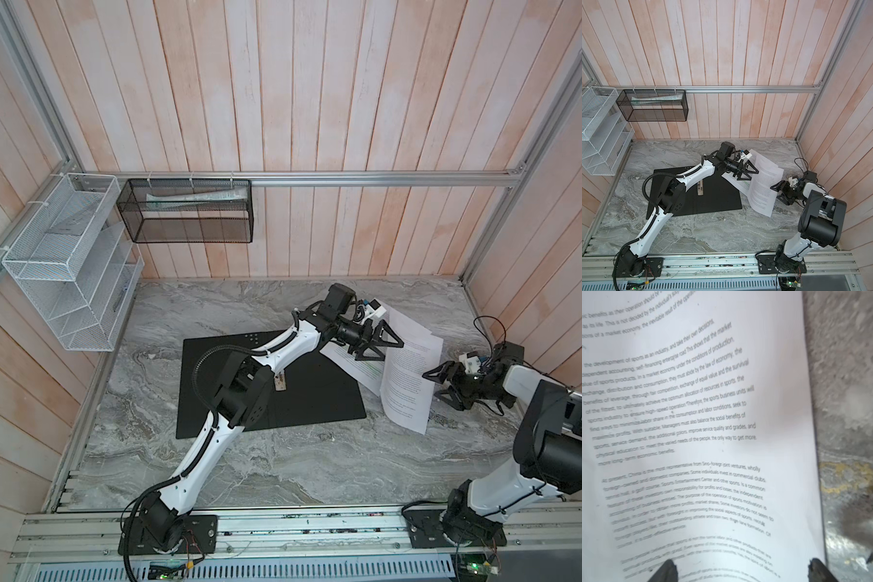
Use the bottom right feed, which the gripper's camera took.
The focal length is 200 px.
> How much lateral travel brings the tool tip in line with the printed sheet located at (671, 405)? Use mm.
50 left
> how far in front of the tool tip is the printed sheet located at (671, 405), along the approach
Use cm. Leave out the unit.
8.3
